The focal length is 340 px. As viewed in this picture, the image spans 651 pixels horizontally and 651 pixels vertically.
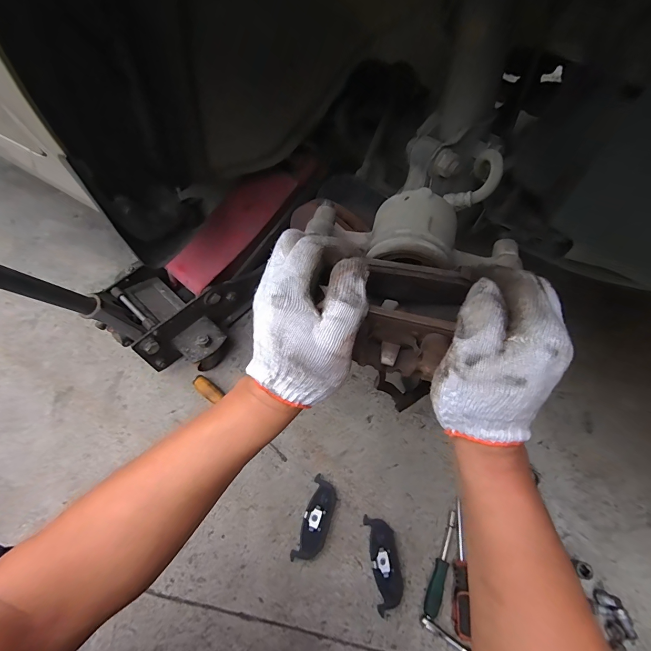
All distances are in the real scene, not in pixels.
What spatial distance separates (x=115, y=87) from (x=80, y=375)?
0.627m

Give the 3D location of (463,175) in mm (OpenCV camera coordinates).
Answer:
(149, -162, 369)

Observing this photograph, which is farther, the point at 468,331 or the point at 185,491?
the point at 185,491

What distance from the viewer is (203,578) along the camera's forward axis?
1.929 feet

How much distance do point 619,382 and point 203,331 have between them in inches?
36.14

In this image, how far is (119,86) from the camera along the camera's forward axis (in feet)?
1.329

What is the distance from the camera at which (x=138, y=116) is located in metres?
0.447

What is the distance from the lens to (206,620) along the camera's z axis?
56.4 cm

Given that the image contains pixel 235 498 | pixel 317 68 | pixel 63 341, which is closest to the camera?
pixel 317 68

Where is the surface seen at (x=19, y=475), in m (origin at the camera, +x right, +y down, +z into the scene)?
(-0.607, 0.297, 0.679)

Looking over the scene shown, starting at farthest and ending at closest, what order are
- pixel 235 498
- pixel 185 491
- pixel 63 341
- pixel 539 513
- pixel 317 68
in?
pixel 63 341 → pixel 235 498 → pixel 317 68 → pixel 185 491 → pixel 539 513

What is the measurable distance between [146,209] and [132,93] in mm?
152

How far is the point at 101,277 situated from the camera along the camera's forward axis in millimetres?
964

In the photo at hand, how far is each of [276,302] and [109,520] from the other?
200 millimetres

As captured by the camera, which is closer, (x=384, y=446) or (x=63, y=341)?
(x=384, y=446)

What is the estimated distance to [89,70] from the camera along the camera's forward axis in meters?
0.363

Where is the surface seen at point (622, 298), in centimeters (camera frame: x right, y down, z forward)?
(65.3, -6.0, 75.3)

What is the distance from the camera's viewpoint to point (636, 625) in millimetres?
558

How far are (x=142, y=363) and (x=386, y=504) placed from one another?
0.621 metres

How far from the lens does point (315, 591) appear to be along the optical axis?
0.581m

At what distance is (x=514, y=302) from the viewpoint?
0.233 meters

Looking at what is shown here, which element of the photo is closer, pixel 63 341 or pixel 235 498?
pixel 235 498

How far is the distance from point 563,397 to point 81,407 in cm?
102.9
